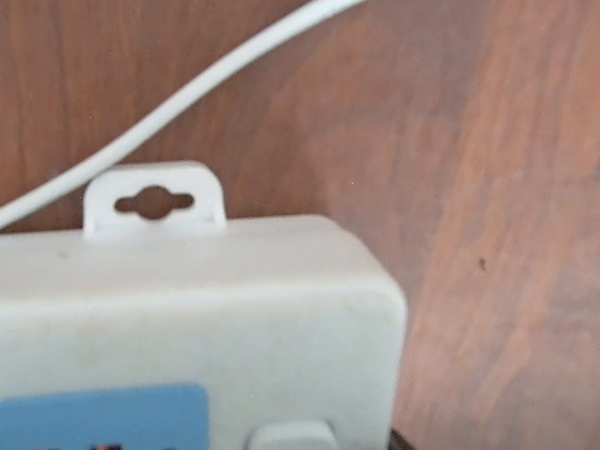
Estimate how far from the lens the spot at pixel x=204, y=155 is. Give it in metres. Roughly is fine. 0.08 metres
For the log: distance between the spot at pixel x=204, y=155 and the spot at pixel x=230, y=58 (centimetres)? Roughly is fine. 2 centimetres
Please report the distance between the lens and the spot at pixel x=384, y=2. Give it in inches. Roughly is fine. 3 inches
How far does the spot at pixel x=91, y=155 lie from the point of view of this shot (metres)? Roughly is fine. 0.08 metres
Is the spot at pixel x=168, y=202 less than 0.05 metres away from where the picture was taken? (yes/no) No
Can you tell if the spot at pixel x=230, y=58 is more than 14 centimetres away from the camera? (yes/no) No
